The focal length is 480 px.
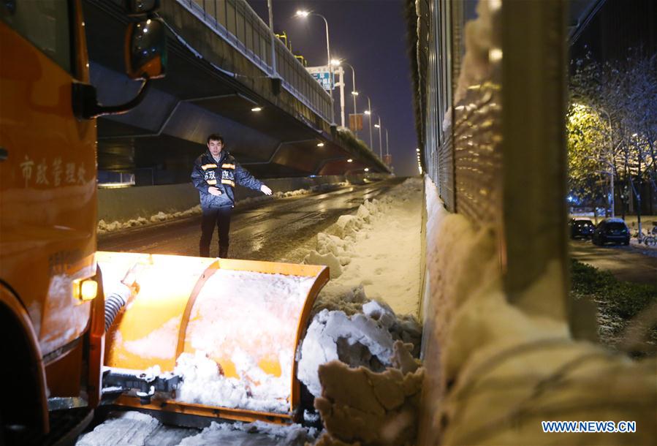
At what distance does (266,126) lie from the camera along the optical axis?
2723 cm

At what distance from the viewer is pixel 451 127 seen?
8.57 feet

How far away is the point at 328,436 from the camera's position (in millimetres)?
2145

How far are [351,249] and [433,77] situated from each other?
4.29 m

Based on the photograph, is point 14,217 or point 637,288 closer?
point 14,217

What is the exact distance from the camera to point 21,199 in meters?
2.04

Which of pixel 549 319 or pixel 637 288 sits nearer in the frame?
pixel 549 319

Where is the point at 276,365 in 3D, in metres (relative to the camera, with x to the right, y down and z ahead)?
(-0.35, 0.96, 3.23)

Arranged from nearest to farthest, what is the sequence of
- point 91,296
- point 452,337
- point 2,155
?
1. point 452,337
2. point 2,155
3. point 91,296

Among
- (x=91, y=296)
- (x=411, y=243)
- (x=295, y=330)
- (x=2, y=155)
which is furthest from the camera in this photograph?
(x=411, y=243)

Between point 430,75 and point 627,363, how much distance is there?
564 cm

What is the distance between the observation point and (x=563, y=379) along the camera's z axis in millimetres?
1031

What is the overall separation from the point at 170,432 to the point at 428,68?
560 centimetres

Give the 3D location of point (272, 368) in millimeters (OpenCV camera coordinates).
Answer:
(-381, 986, 3236)

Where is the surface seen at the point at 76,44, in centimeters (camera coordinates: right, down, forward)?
(-141, -99, 267)

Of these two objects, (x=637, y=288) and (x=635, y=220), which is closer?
(x=637, y=288)

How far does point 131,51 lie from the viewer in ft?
8.58

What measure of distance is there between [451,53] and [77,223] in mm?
2153

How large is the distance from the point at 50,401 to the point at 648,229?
34613 millimetres

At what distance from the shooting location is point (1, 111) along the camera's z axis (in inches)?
75.5

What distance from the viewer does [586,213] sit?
38781 millimetres

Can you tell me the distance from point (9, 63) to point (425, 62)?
6315 mm

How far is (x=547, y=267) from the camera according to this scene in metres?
1.21
